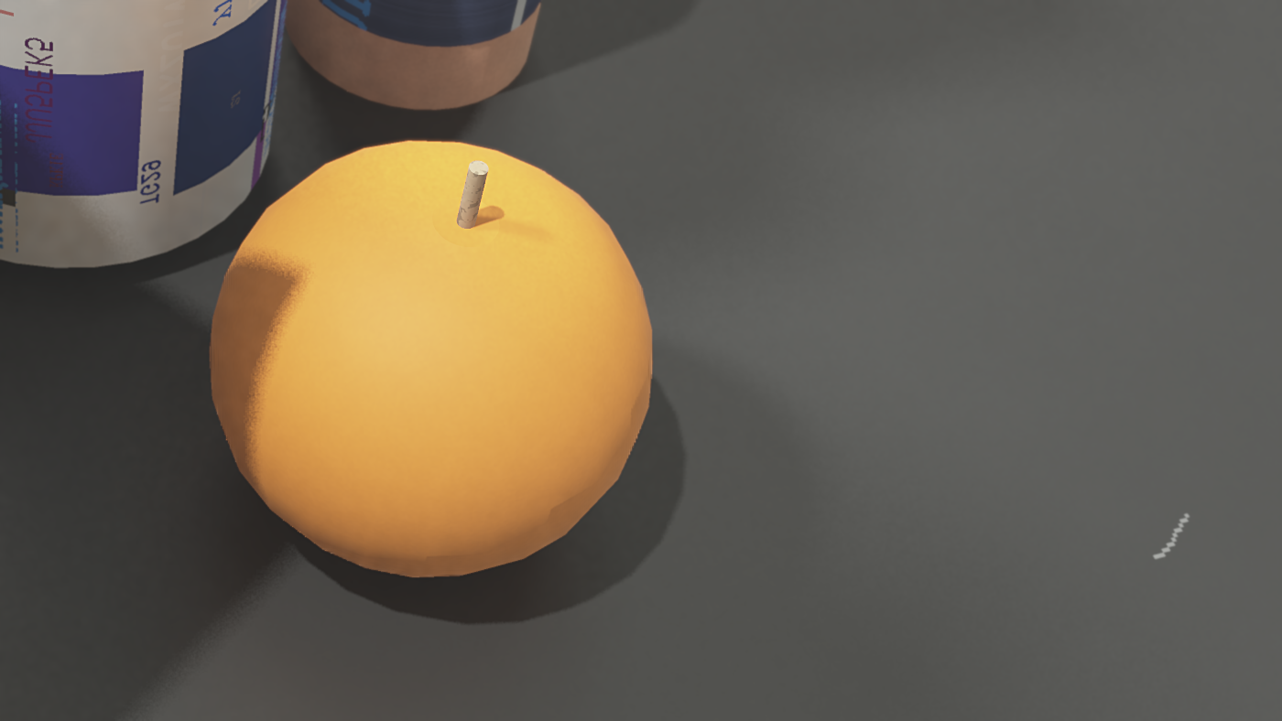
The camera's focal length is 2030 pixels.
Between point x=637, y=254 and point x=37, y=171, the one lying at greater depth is point x=637, y=254.
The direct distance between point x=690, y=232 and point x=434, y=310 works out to ten centimetres.
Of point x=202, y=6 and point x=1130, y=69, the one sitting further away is point x=1130, y=69.
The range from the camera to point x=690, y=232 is thirty-five centimetres.
